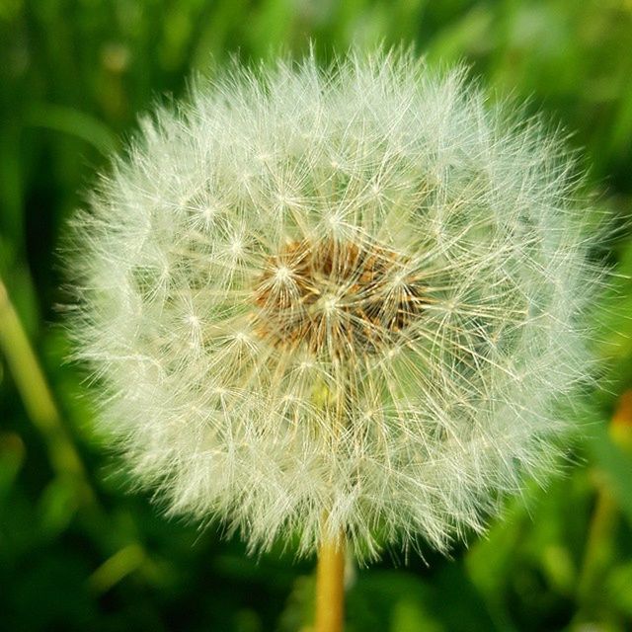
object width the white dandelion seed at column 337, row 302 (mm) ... 44
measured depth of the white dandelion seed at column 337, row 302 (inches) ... 4
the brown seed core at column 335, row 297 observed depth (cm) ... 11
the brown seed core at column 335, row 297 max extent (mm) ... 14
